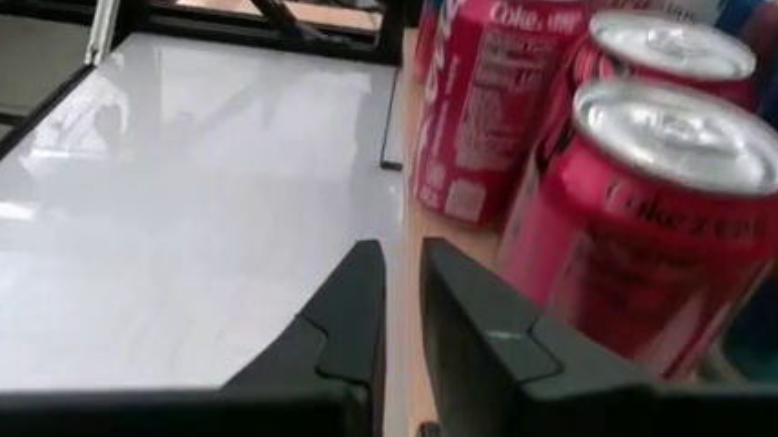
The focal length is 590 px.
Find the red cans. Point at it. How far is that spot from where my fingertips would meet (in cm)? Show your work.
Where the fingertips would meet: pixel (395, 273), depth ≈ 10.9 cm
Red cans: pixel (642, 221), depth ≈ 14.7 cm
Forward = object depth - fingertip depth = 14.7 - 10.9 = 3.8 cm
Right of the fingertips ≈ 6.6 cm
Down from the fingertips ≈ -0.6 cm
Distance = √(forward² + right² + down²) = √(3.8² + 6.6² + (-0.6)²) = 7.6 cm
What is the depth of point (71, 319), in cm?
42.5
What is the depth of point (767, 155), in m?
0.155
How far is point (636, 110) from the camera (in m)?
0.166
